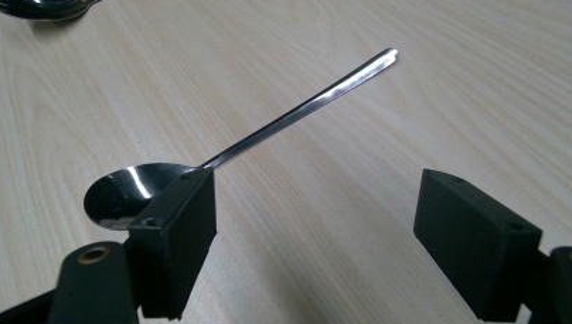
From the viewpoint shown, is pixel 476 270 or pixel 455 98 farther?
pixel 455 98

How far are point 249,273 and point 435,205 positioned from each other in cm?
8.5

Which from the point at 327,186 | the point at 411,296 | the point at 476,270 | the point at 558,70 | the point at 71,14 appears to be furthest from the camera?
the point at 71,14

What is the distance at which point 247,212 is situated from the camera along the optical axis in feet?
0.49

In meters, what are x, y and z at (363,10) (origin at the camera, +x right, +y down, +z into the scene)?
(0.051, -0.101, 0.205)

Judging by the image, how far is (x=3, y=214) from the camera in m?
0.16

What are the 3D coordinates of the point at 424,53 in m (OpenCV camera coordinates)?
(0.083, -0.066, 0.185)

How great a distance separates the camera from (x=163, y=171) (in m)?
0.16

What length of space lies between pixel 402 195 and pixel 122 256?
125mm

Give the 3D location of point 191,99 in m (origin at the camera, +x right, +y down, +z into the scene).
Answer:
(-0.056, -0.037, 0.183)

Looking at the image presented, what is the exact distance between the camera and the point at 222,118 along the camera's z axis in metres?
0.17

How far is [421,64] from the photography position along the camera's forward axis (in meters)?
0.18

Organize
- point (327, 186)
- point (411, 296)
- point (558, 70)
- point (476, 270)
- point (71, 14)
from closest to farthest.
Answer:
point (476, 270), point (411, 296), point (327, 186), point (558, 70), point (71, 14)

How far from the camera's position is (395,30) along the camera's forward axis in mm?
195

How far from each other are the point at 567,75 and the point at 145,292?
228 millimetres

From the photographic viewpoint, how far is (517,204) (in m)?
0.14

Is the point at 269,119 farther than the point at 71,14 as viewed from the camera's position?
No

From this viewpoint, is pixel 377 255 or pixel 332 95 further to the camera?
pixel 332 95

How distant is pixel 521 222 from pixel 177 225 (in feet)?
0.25

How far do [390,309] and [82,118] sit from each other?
0.20m

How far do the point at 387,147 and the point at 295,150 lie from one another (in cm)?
4.8

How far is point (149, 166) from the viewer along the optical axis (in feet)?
0.51

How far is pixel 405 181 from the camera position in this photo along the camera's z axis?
0.15 meters
